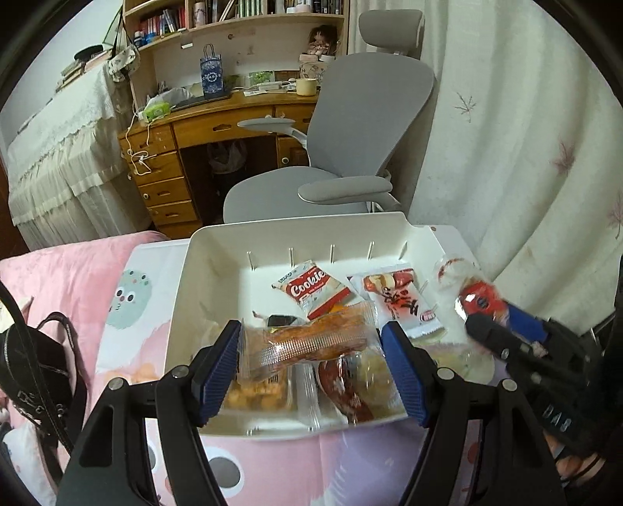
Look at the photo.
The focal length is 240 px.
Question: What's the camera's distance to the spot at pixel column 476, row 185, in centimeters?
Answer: Roughly 37.7 centimeters.

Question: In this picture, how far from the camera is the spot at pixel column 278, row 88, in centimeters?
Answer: Roughly 103.6 centimeters.

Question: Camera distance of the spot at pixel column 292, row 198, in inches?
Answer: Roughly 31.5 inches.

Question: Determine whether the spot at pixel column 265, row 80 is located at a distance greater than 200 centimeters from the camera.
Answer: No.

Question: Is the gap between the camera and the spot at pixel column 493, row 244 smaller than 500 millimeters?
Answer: Yes.

